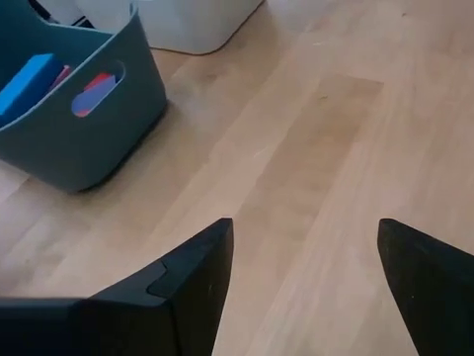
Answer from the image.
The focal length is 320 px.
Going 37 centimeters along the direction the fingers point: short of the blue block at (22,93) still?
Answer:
No.
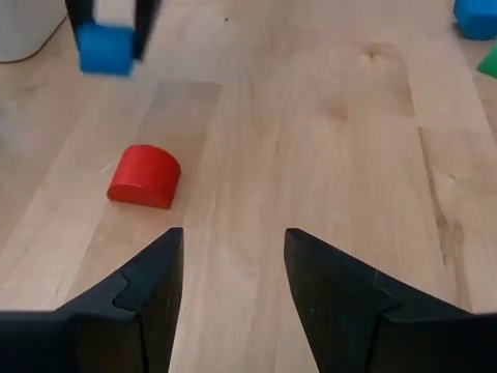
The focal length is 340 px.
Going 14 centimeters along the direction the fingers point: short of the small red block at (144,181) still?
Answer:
No.
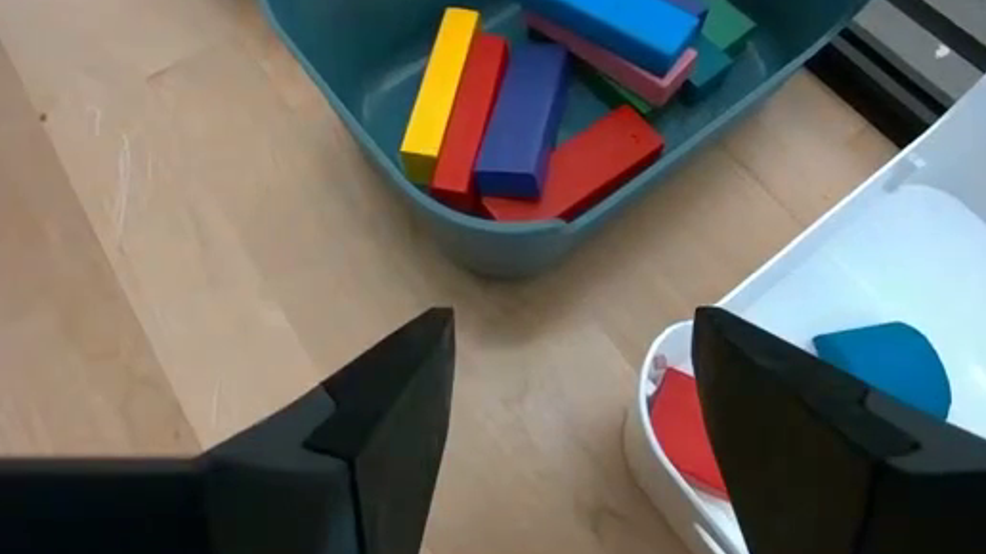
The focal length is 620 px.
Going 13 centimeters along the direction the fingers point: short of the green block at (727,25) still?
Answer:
Yes.
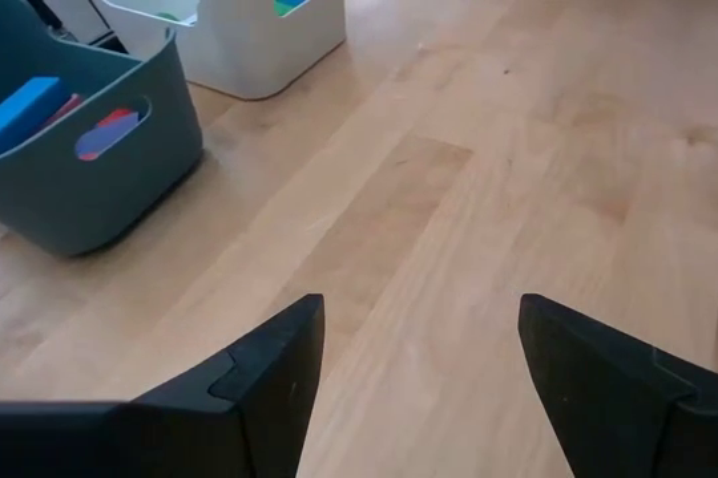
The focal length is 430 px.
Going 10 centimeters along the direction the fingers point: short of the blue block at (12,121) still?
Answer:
Yes.
